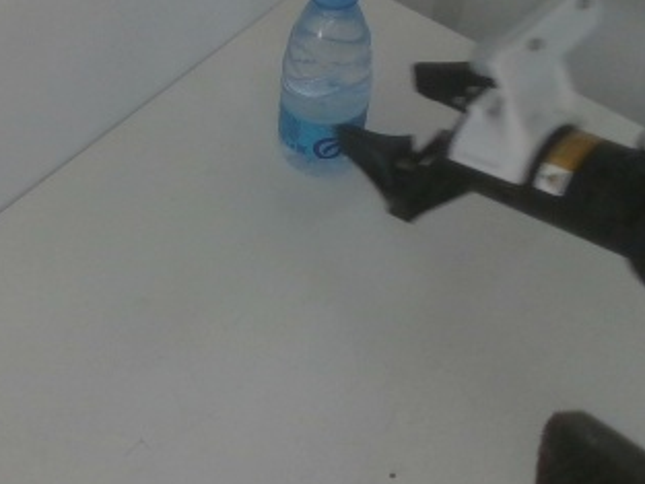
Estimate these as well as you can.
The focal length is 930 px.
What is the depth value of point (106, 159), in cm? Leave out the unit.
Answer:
72.1
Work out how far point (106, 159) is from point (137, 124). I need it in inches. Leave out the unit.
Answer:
1.7
